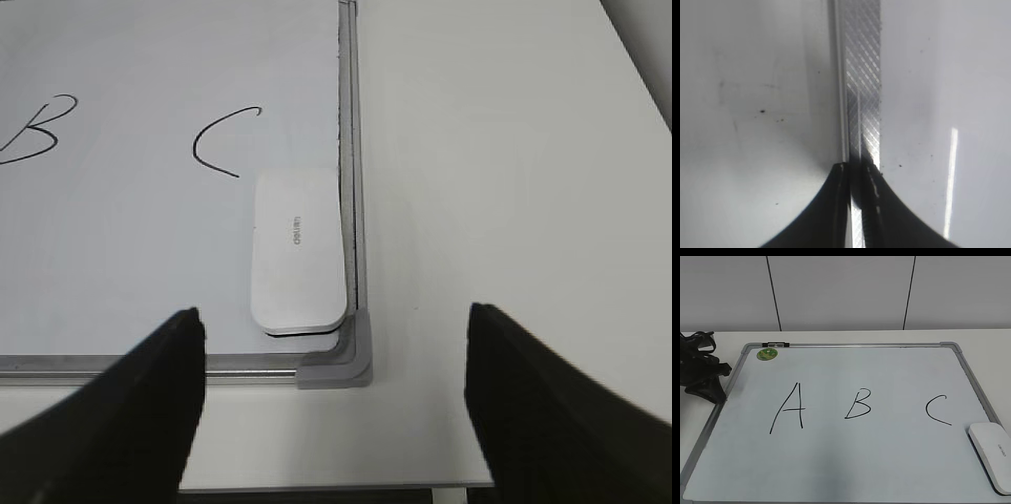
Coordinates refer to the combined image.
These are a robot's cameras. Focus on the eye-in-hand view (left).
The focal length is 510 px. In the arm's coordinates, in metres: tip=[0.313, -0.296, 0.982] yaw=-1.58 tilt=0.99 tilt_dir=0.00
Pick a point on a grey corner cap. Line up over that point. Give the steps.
Grey corner cap: at (342, 361)
Where the gripper would land: (330, 471)
Gap right in the image ~ 0.008 m
Gap up in the image ~ 0.061 m
Image right, in the arm's axes = (cos(yaw), sin(yaw)) = (cos(-1.58), sin(-1.58)) = (-0.009, -1.000)
Image up, in the arm's axes = (-sin(yaw), cos(yaw)) = (1.000, -0.009)
Move = gap right * image right + gap up * image up = 0.008 * (-0.009, -1.000) + 0.061 * (1.000, -0.009) = (0.061, -0.009) m
Target = tip + move = (0.313, -0.296) + (0.061, -0.009) = (0.374, -0.305) m
Length of the move = sqrt(0.061**2 + (-0.009)**2) = 0.062 m
Lined up before moving (within 0.02 m)? 0.062 >= 0.02, so no
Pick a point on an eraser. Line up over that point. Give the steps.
Eraser: at (299, 253)
Where the gripper would land: (330, 471)
Gap right in the image ~ -0.020 m
Gap up in the image ~ 0.140 m
Image right, in the arm's axes = (cos(yaw), sin(yaw)) = (cos(-1.58), sin(-1.58)) = (-0.009, -1.000)
Image up, in the arm's axes = (-sin(yaw), cos(yaw)) = (1.000, -0.009)
Move = gap right * image right + gap up * image up = -0.020 * (-0.009, -1.000) + 0.140 * (1.000, -0.009) = (0.140, 0.019) m
Target = tip + move = (0.313, -0.296) + (0.140, 0.019) = (0.453, -0.277) m
Length of the move = sqrt(0.140**2 + 0.019**2) = 0.141 m
Lined up before moving (within 0.02 m)? 0.141 >= 0.02, so no
